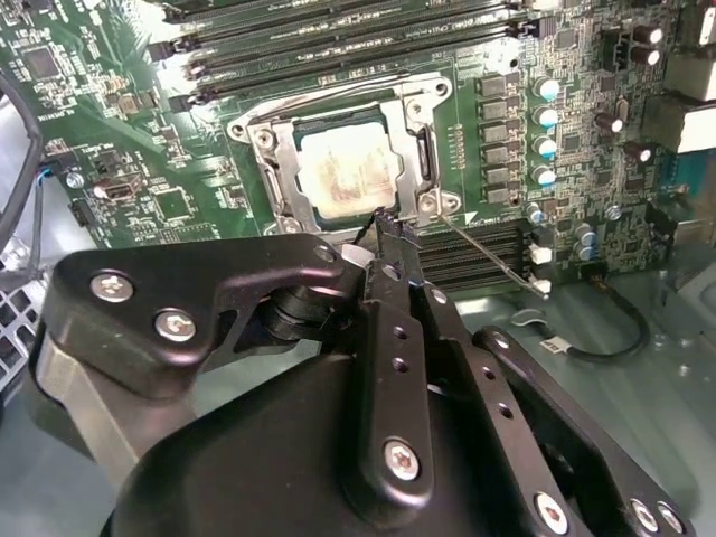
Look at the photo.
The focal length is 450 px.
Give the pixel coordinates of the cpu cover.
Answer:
(279,179)
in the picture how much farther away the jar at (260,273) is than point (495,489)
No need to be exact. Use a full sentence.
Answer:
I can't tell, because I don't see any jar.
